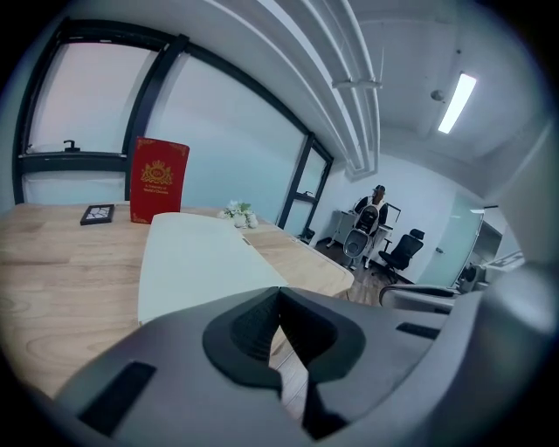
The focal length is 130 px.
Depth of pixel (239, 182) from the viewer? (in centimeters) 119 cm.
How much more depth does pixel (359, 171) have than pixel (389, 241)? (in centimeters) 54 cm.
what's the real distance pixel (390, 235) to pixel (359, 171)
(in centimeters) 162 cm.
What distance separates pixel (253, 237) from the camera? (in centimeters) 52 cm.
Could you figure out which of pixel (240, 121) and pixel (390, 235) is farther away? Pixel (390, 235).
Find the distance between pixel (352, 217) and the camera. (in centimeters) 265 cm.
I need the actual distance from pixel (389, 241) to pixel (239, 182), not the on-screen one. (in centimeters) 292 cm.
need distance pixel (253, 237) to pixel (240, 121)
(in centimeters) 103 cm.
